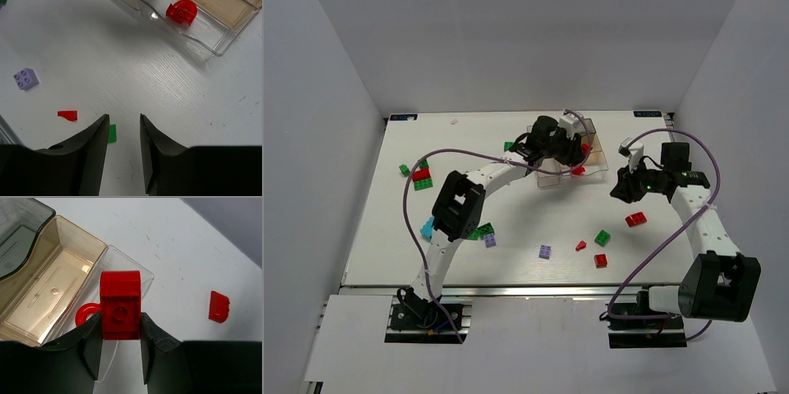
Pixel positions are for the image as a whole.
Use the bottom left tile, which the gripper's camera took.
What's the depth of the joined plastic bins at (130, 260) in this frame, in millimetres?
301 millimetres.
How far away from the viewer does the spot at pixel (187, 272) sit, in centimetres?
34.0 centimetres.
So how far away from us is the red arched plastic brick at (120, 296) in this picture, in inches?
5.0 inches.
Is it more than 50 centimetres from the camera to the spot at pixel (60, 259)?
No.
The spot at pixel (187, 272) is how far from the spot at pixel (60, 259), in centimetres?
24.9 centimetres.
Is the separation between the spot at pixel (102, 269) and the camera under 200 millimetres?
No.
